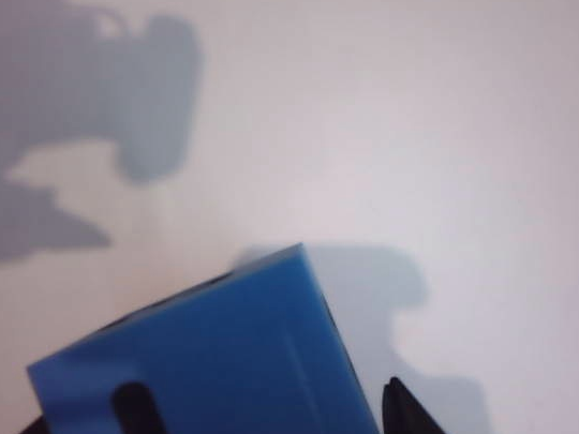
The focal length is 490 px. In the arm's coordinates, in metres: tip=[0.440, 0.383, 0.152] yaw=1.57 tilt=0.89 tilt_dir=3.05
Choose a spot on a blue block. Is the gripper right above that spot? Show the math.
Blue block: at (239, 362)
Going straight down, the gripper lands at: (246, 396)
Offset right in the image ≈ -0.003 m
Offset up in the image ≈ 0.006 m
Image right, in the arm's axes = (cos(yaw), sin(yaw)) = (cos(1.57), sin(1.57)) = (0.001, 1.000)
Image up, in the arm's axes = (-sin(yaw), cos(yaw)) = (-1.000, 0.001)
Move = offset right * image right + offset up * image up = -0.003 * (0.001, 1.000) + 0.006 * (-1.000, 0.001) = (-0.006, -0.003) m
Goal = tip + move = (0.440, 0.383) + (-0.006, -0.003) = (0.434, 0.380) m
Distance to move = sqrt((-0.006)^2 + (-0.003)^2) = 0.007 m
Lined up (within 0.02 m)? 0.007 < 0.02, so yes
